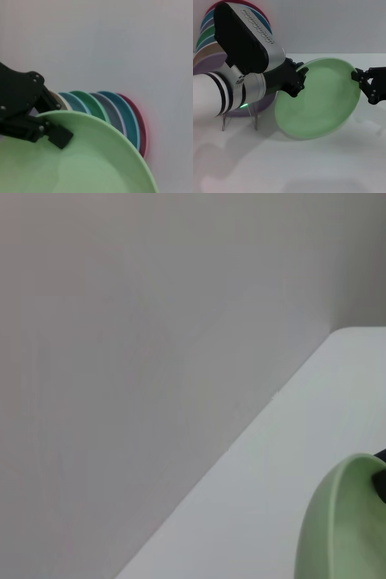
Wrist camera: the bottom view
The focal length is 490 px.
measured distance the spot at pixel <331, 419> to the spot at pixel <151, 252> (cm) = 32.3
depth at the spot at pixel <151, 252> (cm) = 50.8
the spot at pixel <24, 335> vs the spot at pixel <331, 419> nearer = spot at pixel <24, 335>
